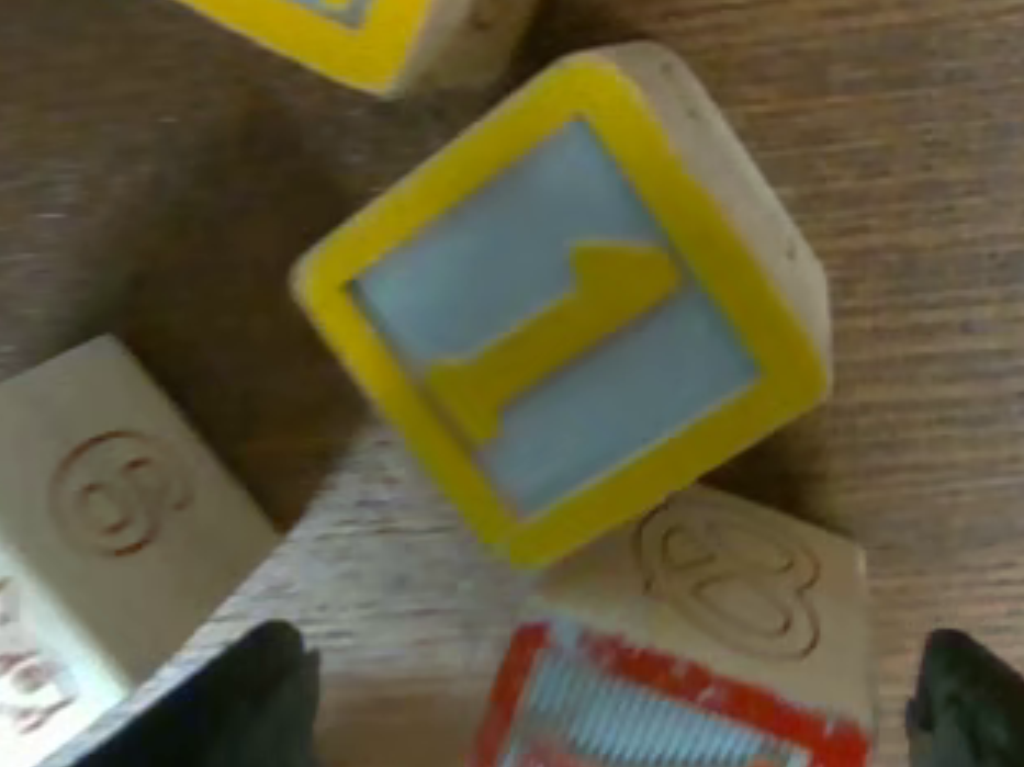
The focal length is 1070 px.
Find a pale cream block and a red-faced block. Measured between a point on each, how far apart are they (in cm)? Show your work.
Pale cream block: pixel (18, 557), depth ≈ 9.6 cm
Red-faced block: pixel (676, 722), depth ≈ 8.6 cm
Offset across the image ≈ 6.0 cm
Depth offset = 9.6 − 8.6 = 1.0 cm
Total distance = √(offset across the image² + depth offset²) = √(6.0² + 1.0²) = 6.1 cm
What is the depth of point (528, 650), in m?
0.087
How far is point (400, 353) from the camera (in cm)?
8.2
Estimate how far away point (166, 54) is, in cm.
11.3
